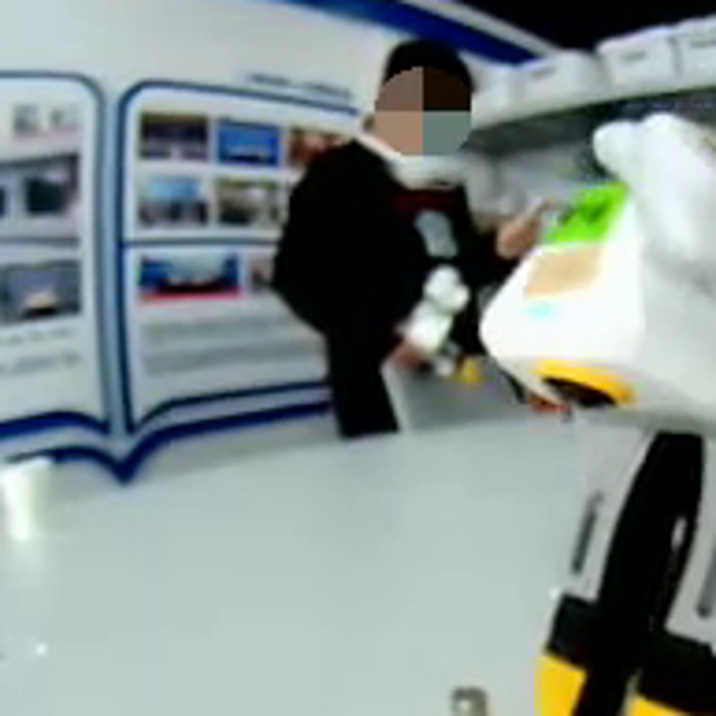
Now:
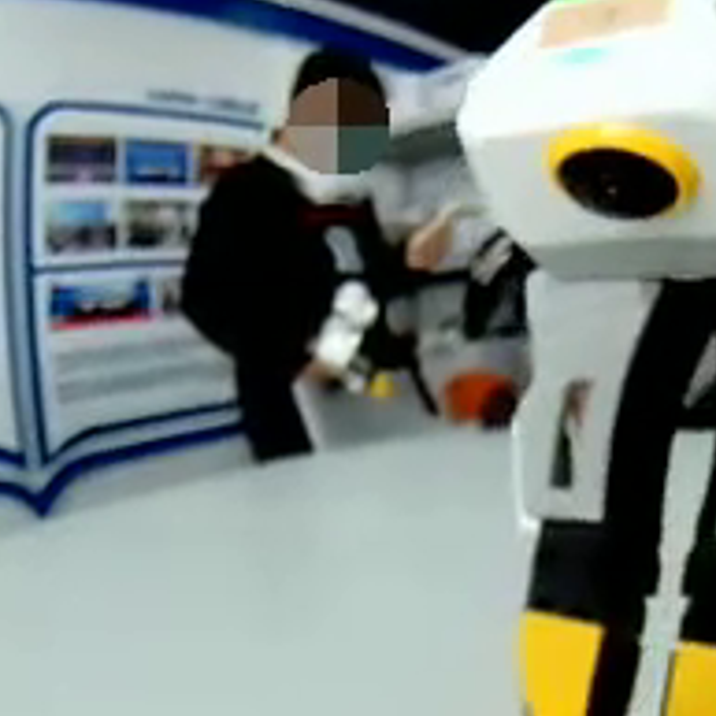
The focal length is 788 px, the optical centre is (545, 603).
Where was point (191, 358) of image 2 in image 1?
[281, 334]
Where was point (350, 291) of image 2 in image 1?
[441, 276]
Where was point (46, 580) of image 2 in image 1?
[132, 543]
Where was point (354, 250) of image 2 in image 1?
[446, 235]
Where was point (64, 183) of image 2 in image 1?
[156, 159]
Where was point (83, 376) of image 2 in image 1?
[172, 348]
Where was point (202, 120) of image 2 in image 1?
[294, 103]
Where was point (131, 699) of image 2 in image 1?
[221, 652]
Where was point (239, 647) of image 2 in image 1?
[327, 610]
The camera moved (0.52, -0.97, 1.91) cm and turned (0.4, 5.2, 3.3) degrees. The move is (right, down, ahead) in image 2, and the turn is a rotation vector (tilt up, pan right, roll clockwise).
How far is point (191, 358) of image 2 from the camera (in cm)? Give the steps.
Same point in image 1: (281, 334)
Lens distortion: too large to triangulate
Depth ~ 230.3 cm
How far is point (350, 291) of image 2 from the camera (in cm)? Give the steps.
Same point in image 1: (441, 276)
Lens distortion: too large to triangulate
Depth ~ 145.4 cm
